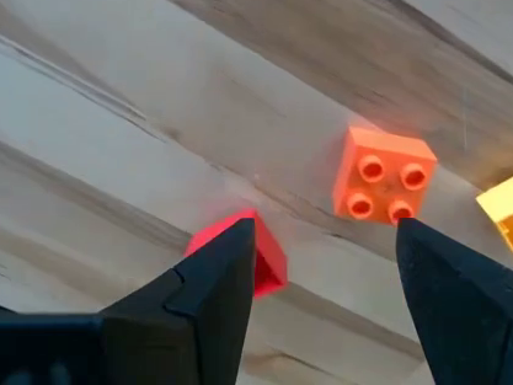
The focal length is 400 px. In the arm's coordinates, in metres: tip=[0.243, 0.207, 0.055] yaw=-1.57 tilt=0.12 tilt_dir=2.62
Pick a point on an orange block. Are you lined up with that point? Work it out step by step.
Orange block: at (385, 174)
Spot straight below the gripper: (327, 141)
Offset right in the image ≈ 0.022 m
Offset up in the image ≈ -0.004 m
Image right, in the arm's axes = (cos(yaw), sin(yaw)) = (cos(-1.57), sin(-1.57)) = (0.001, -1.000)
Image up, in the arm's axes = (-sin(yaw), cos(yaw)) = (1.000, 0.001)
Move = offset right * image right + offset up * image up = 0.022 * (0.001, -1.000) + (-0.004) * (1.000, 0.001) = (-0.004, -0.022) m
New position = tip + move = (0.243, 0.207) + (-0.004, -0.022) = (0.239, 0.185) m
Distance to move = sqrt((-0.004)^2 + (-0.022)^2) = 0.022 m
Lined up (within 0.02 m)? 0.022 >= 0.02, so no
